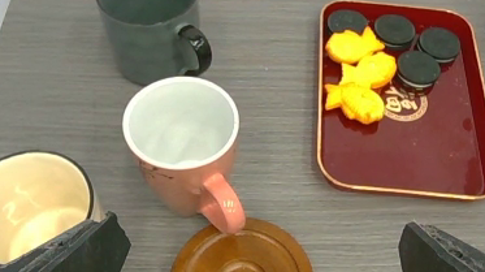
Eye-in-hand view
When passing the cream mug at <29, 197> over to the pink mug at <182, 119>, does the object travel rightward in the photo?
yes
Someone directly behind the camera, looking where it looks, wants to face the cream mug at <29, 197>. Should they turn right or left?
left
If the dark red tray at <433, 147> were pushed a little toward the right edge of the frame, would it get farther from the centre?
yes
